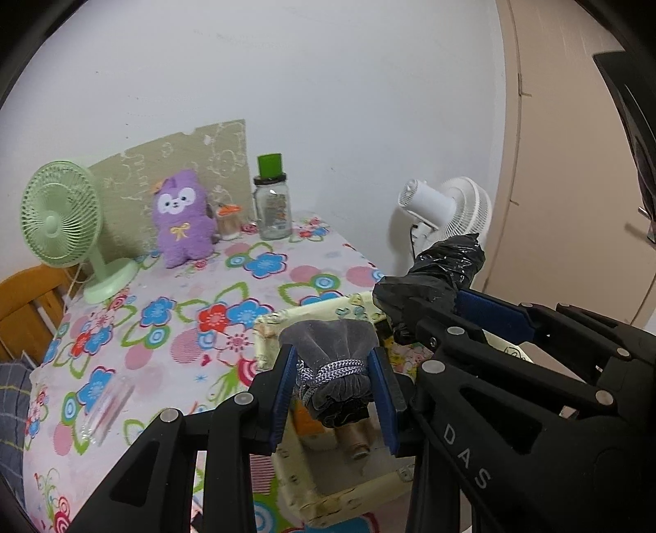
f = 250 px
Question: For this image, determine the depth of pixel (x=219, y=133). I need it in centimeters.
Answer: 48.4 centimeters

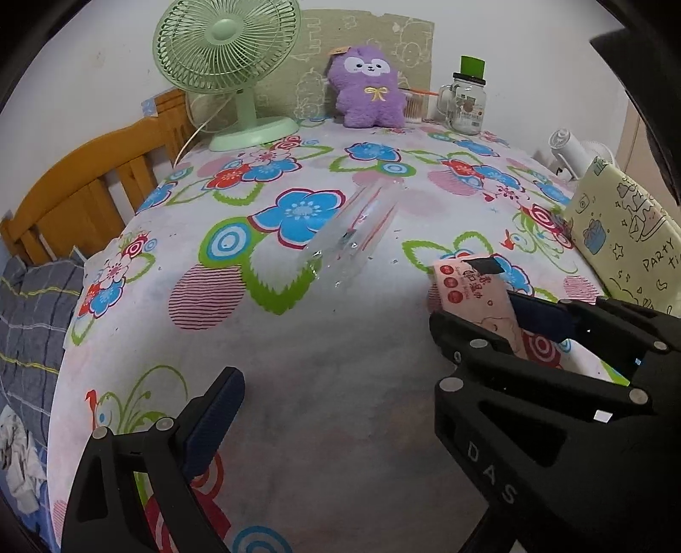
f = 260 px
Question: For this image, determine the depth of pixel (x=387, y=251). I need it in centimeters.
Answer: 17.8 centimeters

